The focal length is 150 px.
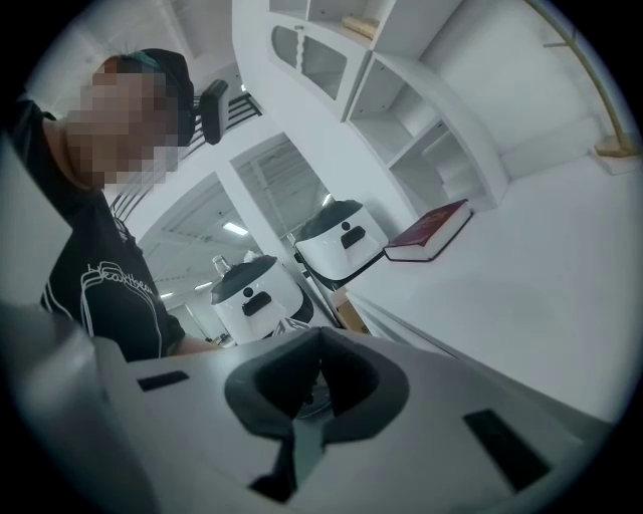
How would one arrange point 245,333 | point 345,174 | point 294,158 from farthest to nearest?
point 294,158
point 345,174
point 245,333

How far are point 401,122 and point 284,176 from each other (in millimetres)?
2766

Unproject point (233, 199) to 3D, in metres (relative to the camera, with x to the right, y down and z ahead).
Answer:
(-0.972, -0.605, 1.498)

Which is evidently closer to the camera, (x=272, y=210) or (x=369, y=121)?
(x=369, y=121)

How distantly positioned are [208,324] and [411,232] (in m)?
7.103

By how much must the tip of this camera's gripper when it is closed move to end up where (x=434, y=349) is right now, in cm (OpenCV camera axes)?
(13.3, 5.4, 2.3)

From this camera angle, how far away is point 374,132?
0.466 meters

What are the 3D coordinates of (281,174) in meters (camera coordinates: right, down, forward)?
(-0.770, -1.555, 2.719)

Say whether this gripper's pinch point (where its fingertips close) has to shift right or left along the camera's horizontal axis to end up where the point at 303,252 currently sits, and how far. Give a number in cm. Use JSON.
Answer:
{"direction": "left", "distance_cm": 10.7}

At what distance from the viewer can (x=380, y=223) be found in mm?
1142

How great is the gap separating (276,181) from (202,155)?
61.29 inches

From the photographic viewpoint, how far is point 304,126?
3.776 feet

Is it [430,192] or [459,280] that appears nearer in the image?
[459,280]

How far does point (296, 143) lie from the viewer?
150.6 cm

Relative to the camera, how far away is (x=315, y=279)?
104.3 centimetres

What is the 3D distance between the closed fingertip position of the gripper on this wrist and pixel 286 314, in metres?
0.770

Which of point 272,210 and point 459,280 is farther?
point 272,210

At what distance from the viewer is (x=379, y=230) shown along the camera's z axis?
2.995ft

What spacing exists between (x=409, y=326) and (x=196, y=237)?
143.87 inches

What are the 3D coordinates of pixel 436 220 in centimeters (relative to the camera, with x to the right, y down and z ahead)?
(27.6, -8.0, 31.0)

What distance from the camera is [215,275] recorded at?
5.008 metres

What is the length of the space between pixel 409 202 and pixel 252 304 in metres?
0.865

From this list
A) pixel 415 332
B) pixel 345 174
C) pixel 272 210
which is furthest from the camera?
pixel 272 210

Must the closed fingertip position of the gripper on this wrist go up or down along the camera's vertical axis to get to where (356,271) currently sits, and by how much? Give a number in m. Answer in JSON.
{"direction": "down", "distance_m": 0.046}

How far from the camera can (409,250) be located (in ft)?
1.006

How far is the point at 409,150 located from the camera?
0.367 metres

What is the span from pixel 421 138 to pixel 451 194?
13.27 inches
